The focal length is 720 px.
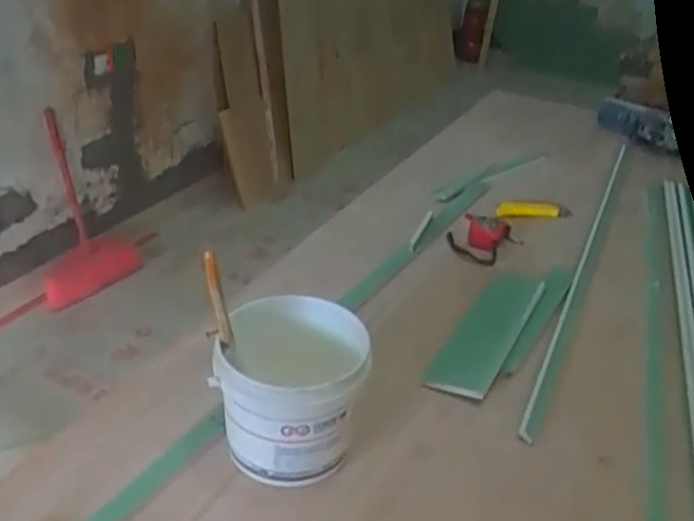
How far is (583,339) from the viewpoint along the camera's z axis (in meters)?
1.001

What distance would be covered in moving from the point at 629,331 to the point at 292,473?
54.9cm

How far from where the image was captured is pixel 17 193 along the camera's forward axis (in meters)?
2.186

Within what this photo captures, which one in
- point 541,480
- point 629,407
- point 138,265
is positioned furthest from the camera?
point 138,265

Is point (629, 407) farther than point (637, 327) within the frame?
No

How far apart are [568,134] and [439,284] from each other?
79.5cm

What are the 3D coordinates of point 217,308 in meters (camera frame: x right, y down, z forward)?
(-0.129, 0.048, 0.712)

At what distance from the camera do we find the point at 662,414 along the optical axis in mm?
888

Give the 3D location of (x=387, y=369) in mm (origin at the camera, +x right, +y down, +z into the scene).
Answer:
(51, 137, 905)

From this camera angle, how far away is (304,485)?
29.83 inches

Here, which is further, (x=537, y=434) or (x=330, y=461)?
(x=537, y=434)

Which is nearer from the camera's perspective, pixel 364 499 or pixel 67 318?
pixel 364 499

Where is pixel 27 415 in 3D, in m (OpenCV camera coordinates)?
(-0.825, 0.401, 1.851)

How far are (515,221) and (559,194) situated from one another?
18.8cm

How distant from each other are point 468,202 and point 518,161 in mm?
262

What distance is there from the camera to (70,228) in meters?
2.447

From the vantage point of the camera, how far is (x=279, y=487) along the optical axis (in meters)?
0.753

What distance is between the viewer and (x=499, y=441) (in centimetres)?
83.7

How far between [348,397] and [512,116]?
1301mm

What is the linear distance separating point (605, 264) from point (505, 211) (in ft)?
0.734

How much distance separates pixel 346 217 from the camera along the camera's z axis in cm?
123.4

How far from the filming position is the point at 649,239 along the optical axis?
1.277 metres

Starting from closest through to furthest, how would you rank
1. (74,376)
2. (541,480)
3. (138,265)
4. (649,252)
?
(541,480) → (649,252) → (74,376) → (138,265)
